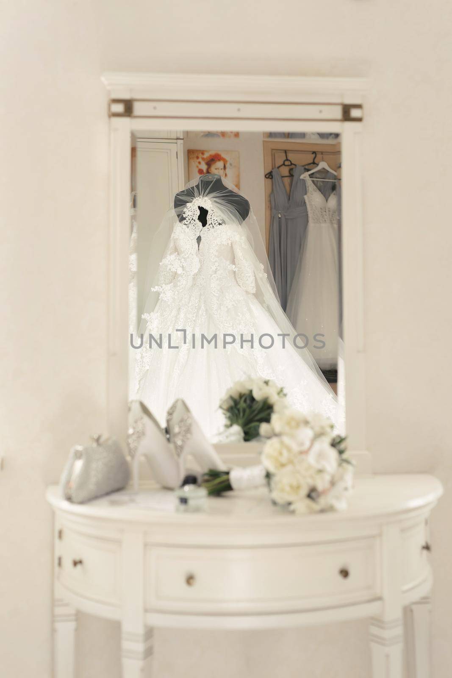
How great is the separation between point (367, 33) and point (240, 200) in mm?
745

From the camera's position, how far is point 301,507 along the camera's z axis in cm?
142

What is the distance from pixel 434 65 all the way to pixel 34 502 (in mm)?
1984

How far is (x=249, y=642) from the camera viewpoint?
1956 millimetres

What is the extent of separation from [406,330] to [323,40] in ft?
3.34

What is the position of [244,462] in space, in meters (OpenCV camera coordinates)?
(0.06, 0.39, 1.87)

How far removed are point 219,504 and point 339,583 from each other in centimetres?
35

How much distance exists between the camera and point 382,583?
4.91 feet

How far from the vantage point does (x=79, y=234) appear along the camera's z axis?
1922 mm

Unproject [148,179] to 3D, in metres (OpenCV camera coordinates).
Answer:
(-0.25, -0.51, 1.90)

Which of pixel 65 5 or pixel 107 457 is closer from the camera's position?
pixel 107 457

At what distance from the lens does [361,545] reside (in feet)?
4.87

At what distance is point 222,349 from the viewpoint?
6.24 feet

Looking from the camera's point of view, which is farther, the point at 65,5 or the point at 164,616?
the point at 65,5

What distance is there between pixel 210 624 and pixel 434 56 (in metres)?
1.92

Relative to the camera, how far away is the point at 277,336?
1.92 meters

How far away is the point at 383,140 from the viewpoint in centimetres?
201

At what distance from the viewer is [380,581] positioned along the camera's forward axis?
1.50 meters

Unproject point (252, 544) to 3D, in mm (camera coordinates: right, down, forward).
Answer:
(64, 494, 1420)

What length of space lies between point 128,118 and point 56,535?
4.32 ft
